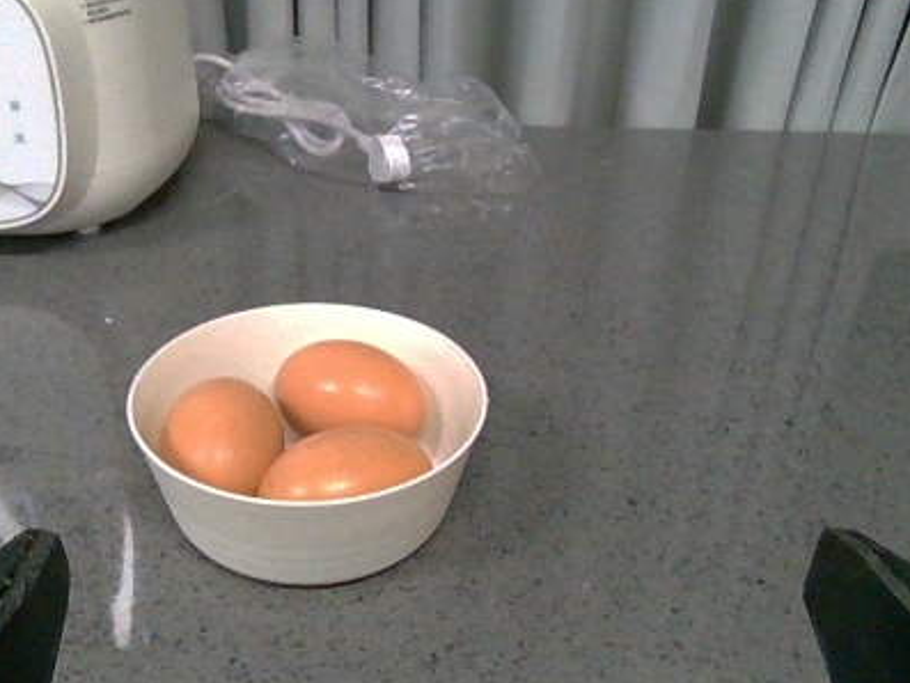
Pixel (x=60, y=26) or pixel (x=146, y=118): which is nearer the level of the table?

pixel (x=146, y=118)

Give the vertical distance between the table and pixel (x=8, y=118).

8.2 centimetres

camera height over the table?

21.5 centimetres

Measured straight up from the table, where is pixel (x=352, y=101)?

4.0 centimetres

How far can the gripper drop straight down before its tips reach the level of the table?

14.4 centimetres

